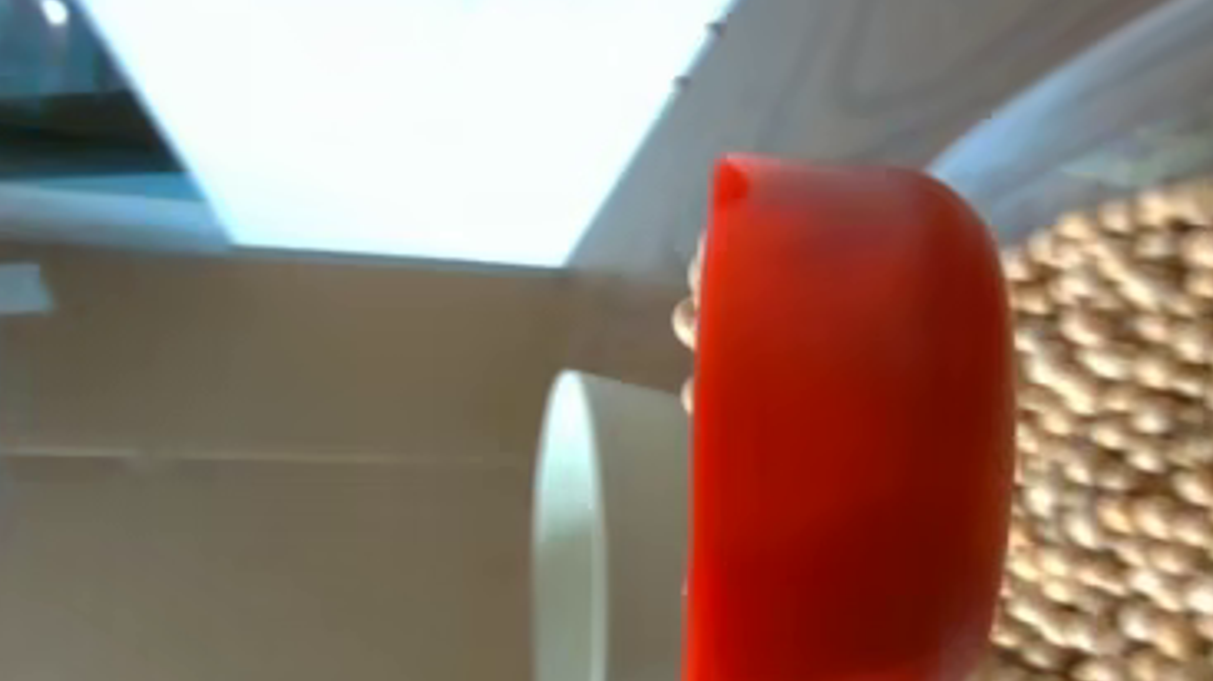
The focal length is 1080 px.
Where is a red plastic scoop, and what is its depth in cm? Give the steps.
Position in the image: (854, 338)
Edge pixels: (692, 507), (1005, 522)
Span in pixels = sqrt((1005 - 692)^2 + (522 - 507)^2) = 313 px
Actual span: about 2.9 cm
Distance = focal length * actual span / span in pixels = 1080 * 2.9 / 313 = 10.0 cm
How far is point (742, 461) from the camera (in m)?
0.09
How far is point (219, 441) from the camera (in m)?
1.12
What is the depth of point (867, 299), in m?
0.10
